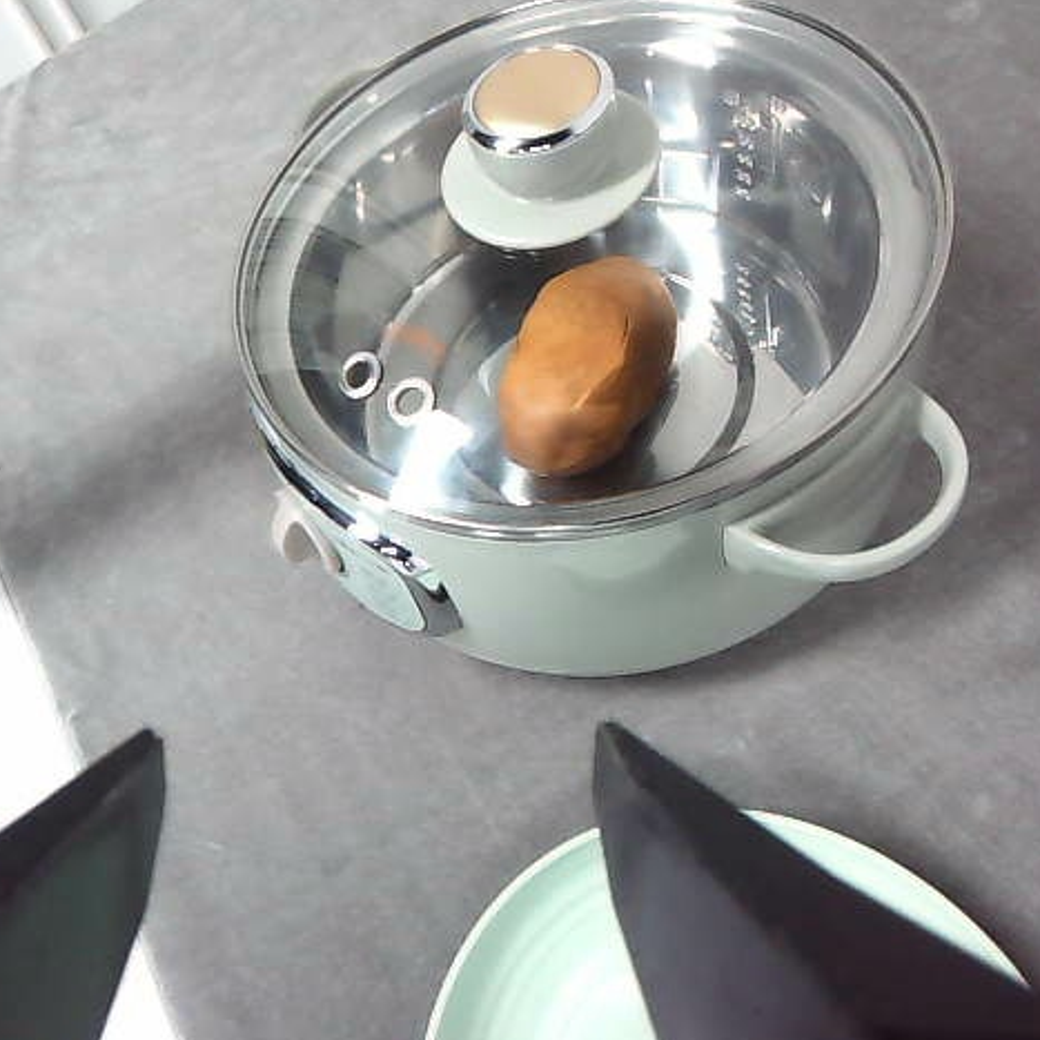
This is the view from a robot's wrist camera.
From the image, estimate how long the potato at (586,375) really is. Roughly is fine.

9 cm.

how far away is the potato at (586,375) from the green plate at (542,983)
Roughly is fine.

22 cm.

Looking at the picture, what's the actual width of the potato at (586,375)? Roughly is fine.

6 cm.

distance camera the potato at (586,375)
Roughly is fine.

36 cm.

